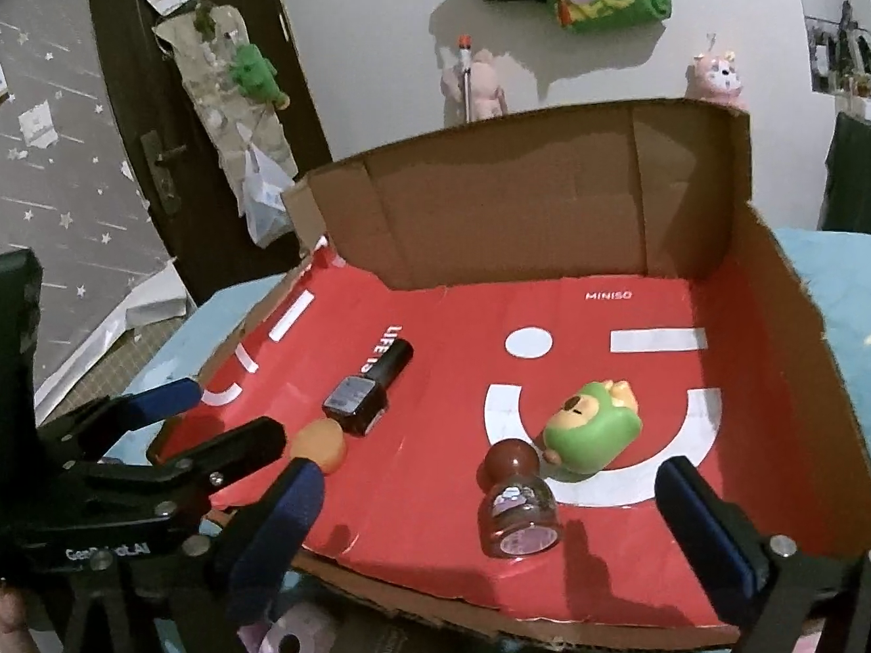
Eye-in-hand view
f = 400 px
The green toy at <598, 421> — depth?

Approximately 16.7 centimetres.

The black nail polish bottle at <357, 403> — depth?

Approximately 23.5 centimetres.

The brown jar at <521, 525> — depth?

Approximately 14.7 centimetres.

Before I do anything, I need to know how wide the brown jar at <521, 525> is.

Roughly 2.9 centimetres.

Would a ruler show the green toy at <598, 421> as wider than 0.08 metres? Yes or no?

no

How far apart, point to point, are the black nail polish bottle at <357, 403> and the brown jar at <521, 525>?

Straight line: 13.2 centimetres.

